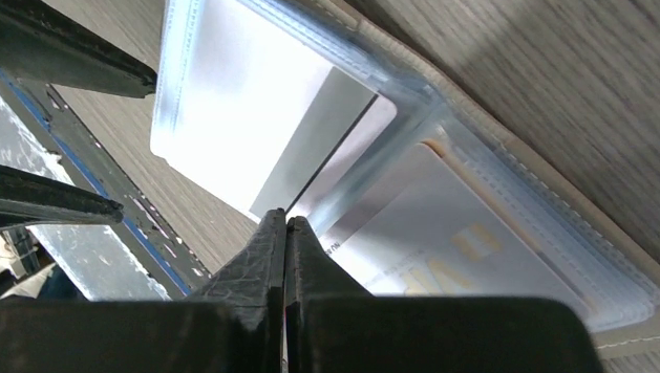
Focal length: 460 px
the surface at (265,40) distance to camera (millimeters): 113
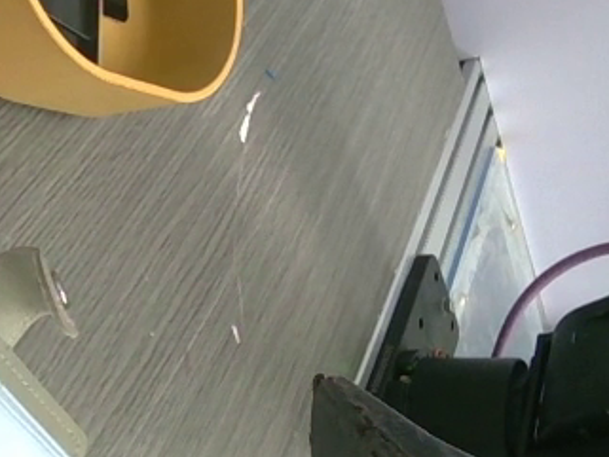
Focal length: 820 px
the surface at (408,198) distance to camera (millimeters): 505
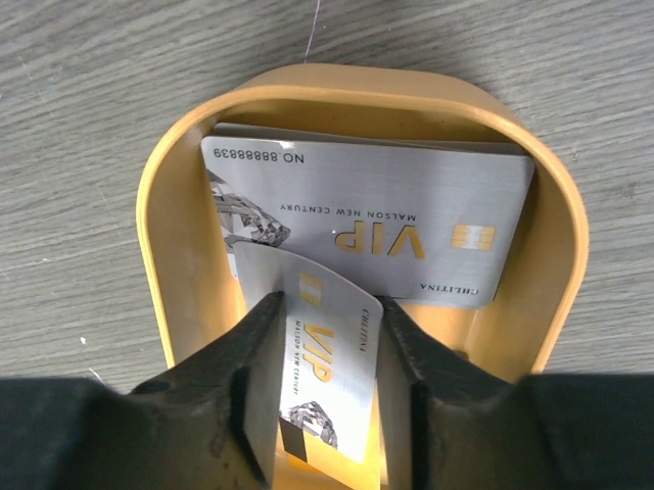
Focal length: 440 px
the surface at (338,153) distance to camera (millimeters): 103
